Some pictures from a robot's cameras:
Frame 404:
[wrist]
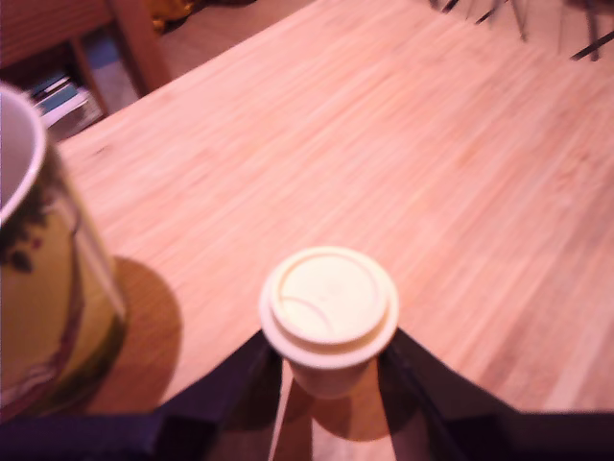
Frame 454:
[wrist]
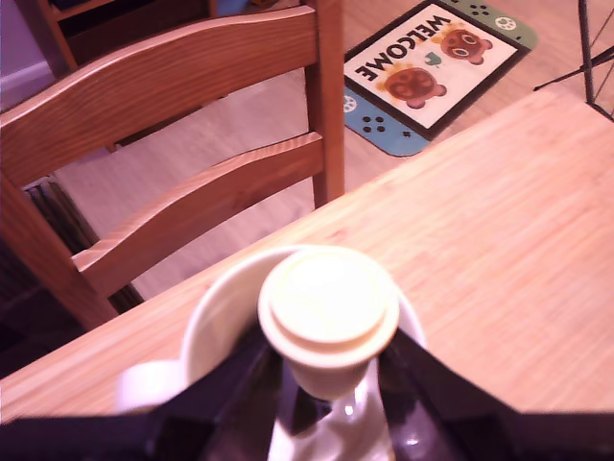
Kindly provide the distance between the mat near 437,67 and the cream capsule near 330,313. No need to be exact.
about 60 in
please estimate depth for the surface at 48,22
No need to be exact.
about 35 in
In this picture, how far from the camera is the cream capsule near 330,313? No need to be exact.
about 4 in
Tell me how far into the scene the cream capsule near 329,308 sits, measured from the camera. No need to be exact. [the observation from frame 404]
about 4 in
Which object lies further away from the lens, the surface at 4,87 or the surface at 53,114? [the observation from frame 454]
the surface at 4,87
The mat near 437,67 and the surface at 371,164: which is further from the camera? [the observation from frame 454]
the mat near 437,67
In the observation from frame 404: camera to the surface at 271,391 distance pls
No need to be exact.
about 4 in
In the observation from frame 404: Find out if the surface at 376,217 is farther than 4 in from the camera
yes
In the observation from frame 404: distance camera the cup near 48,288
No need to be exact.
about 4 in
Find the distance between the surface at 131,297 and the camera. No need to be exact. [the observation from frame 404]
about 7 in
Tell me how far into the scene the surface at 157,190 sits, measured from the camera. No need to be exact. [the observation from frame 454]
about 45 in
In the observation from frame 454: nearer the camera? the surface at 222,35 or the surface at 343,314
the surface at 343,314
